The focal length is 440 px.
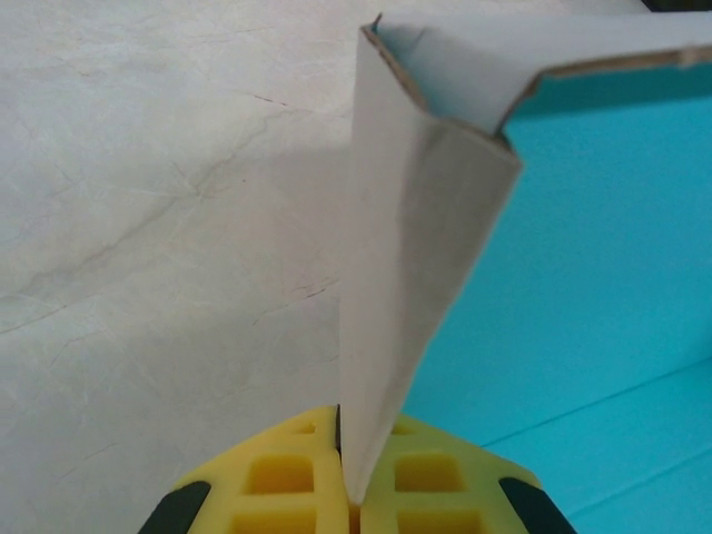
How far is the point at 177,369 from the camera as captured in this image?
0.157 metres

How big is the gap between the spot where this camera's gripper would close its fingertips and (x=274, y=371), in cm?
7.4

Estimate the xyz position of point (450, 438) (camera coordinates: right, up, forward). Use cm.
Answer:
(1.7, -2.9, 7.4)

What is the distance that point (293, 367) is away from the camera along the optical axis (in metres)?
0.162

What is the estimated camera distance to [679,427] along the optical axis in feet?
0.516

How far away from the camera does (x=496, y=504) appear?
5.5cm

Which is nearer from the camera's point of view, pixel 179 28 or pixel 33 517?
pixel 33 517

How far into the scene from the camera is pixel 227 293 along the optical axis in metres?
0.173

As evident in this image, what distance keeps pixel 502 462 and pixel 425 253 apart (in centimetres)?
3.8

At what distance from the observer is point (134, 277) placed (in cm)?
17.2

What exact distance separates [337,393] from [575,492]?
0.087 m

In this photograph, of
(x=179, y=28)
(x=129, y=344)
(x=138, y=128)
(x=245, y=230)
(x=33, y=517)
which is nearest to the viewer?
(x=33, y=517)

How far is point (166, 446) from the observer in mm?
144

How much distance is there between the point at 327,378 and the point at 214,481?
0.333 ft

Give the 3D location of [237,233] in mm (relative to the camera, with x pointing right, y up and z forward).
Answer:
(-48, 15, 187)

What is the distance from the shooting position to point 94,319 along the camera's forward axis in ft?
0.532

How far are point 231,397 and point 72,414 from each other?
53 mm

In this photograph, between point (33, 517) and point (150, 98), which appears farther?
point (150, 98)

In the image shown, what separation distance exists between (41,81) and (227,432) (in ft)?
0.654

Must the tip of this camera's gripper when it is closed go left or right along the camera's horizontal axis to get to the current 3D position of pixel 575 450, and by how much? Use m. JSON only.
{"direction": "right", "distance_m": 0.078}

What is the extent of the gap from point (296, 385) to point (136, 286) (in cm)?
7.4

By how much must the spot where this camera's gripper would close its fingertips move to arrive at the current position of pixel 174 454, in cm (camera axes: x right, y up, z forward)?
(-5.9, -2.6, 5.1)

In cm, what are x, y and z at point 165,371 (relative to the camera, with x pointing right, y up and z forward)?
(-6.6, -3.7, 15.6)

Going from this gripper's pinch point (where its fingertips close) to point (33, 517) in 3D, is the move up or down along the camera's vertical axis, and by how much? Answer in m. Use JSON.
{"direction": "down", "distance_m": 0.040}

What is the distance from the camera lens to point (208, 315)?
168 millimetres

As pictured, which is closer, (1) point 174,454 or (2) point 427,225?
(2) point 427,225

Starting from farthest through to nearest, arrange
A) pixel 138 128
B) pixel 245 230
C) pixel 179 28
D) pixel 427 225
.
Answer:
pixel 179 28, pixel 138 128, pixel 245 230, pixel 427 225
